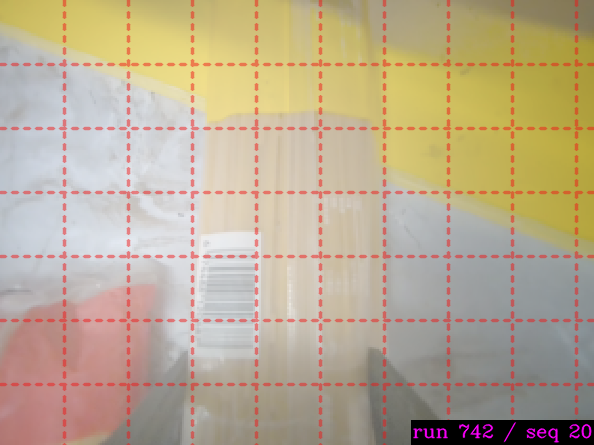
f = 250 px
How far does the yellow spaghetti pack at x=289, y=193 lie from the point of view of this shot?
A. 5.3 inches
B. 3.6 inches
B
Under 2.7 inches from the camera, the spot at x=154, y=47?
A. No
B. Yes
A
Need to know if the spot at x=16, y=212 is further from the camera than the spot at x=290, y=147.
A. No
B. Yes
B
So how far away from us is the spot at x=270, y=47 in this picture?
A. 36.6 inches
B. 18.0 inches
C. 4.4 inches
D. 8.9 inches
C
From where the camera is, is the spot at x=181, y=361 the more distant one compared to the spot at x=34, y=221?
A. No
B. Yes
A
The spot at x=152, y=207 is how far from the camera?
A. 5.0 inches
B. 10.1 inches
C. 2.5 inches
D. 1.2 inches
A
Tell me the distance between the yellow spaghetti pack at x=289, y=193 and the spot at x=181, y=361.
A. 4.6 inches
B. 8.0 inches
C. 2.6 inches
C
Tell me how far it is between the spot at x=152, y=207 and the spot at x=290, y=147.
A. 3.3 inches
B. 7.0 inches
A
